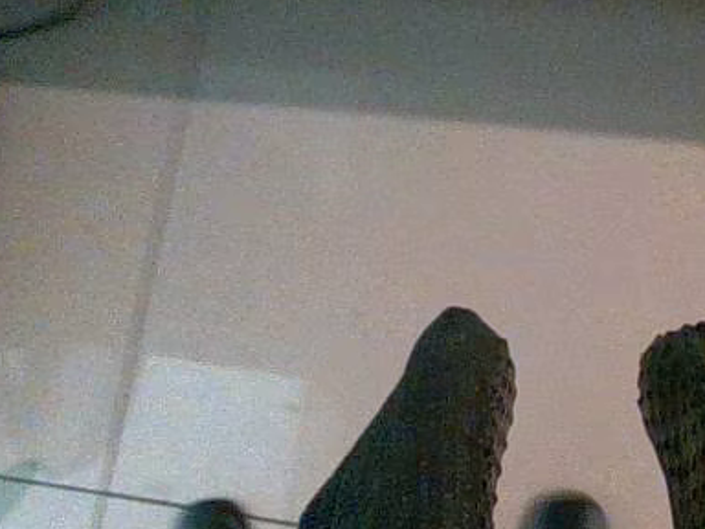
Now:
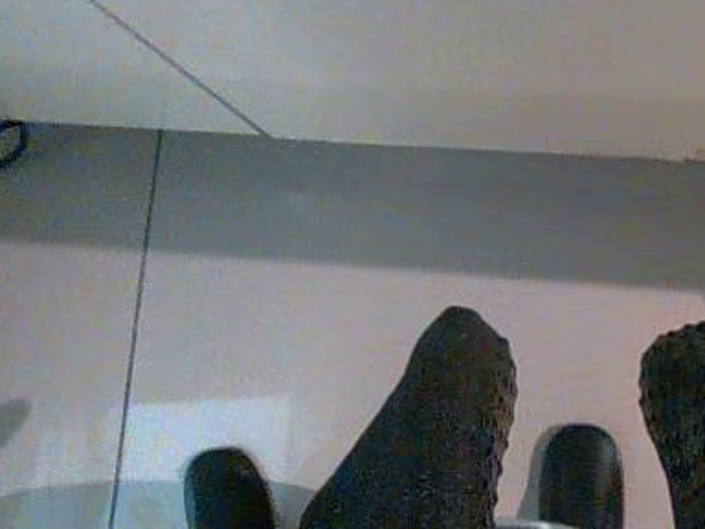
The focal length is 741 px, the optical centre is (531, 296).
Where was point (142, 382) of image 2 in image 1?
[170, 204]
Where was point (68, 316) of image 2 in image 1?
[104, 144]
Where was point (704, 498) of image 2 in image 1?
on the gripper
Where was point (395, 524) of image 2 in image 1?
on the gripper
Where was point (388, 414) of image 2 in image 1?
on the gripper
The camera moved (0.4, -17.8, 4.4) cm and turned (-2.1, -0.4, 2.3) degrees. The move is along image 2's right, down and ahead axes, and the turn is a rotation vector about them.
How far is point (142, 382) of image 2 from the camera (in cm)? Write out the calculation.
Match in image 1: (170, 204)
Lens distortion: small
With the camera's turn undone = (170, 204) rotated by (2.1, 0.4, -2.3) degrees = (171, 191)
Parallax in y = 191 - 382 = -191 px
Pixels from centre = 191 - 296 = -105 px
Depth = (focal length * move down - pixels from centre * move ahead) / parallax = (741 * (-17.8) - (-105) * 4.4) / (-191) = (-13189.8 - (-462)) / (-191) = -12727.8 / (-191) = 66.6 cm
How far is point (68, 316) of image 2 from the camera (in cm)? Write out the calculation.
Match in image 1: (104, 144)
Lens distortion: small
With the camera's turn undone = (104, 144) rotated by (2.1, 0.4, -2.3) degrees = (101, 133)
Parallax in y = 133 - 316 = -183 px
Pixels from centre = 133 - 296 = -163 px
Depth = (focal length * move down - pixels from centre * move ahead) / parallax = (741 * (-17.8) - (-163) * 4.4) / (-183) = (-13189.8 - (-717.2)) / (-183) = -12472.6 / (-183) = 68.2 cm
